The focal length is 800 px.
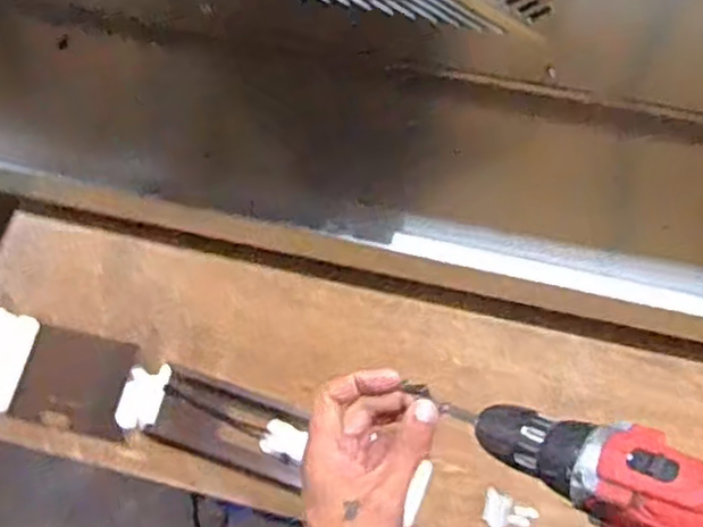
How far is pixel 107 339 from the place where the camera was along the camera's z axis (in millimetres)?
811

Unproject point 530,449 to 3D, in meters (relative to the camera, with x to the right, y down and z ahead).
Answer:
(0.103, 0.107, 0.453)

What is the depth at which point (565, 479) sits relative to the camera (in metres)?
0.436

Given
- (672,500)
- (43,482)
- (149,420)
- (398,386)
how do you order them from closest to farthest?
1. (672,500)
2. (398,386)
3. (149,420)
4. (43,482)

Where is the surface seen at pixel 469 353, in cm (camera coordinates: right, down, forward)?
(12.0, 9.2, 80.5)

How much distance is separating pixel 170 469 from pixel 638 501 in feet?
1.643

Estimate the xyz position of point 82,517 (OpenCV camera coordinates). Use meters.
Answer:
(-0.459, 0.436, 1.370)

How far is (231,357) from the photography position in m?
0.807

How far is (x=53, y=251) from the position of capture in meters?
0.851

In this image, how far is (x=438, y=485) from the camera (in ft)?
2.490

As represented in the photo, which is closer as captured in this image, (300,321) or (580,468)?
(580,468)

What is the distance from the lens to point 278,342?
81.0cm

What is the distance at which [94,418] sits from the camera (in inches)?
31.17

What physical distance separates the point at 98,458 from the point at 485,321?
0.403 metres

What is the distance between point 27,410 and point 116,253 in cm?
18.2

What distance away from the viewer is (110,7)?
1.061 metres

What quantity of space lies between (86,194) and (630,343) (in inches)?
22.65

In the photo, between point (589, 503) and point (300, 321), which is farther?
point (300, 321)

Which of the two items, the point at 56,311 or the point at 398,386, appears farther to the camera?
the point at 56,311

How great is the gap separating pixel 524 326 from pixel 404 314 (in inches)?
4.74

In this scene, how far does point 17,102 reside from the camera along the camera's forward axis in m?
0.994

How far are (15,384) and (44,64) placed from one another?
1.346ft

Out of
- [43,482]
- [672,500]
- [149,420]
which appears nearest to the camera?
[672,500]
